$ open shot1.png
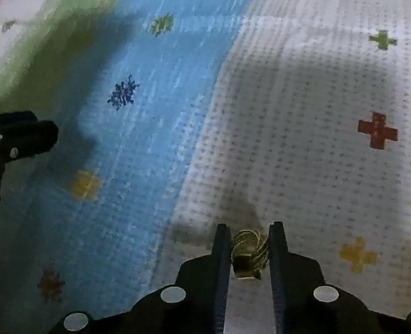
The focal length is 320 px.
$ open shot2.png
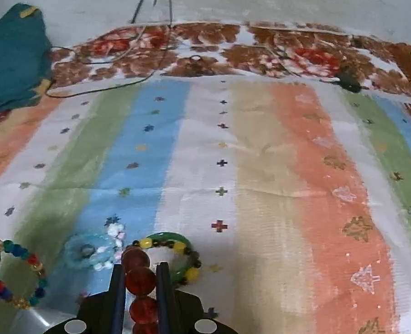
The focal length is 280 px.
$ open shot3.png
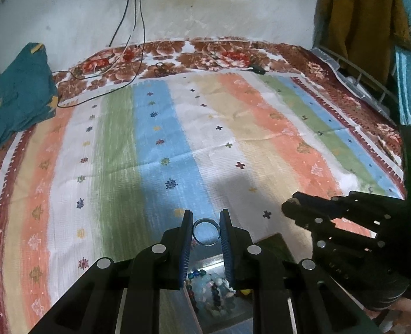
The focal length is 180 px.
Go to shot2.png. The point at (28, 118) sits 62.0 cm from the camera.
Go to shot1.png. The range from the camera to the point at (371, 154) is 12.8 cm.
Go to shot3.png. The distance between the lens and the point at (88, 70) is 62.3 cm.
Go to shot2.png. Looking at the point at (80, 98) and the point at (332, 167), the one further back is the point at (80, 98).
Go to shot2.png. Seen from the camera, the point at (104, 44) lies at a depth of 90.9 cm.
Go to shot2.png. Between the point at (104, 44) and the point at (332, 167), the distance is 86.1 cm.
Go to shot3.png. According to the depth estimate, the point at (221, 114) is 47.2 cm from the camera.
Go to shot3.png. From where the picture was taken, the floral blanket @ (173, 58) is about 70.4 cm away.
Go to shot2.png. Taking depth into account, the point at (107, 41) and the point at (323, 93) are 74.1 cm apart.
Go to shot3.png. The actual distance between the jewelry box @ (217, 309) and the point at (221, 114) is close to 44.1 cm.
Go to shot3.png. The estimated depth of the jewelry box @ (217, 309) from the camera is 19.3 cm.
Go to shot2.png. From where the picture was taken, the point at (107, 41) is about 91.4 cm away.
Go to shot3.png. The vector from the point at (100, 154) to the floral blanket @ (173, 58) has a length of 58.6 cm.
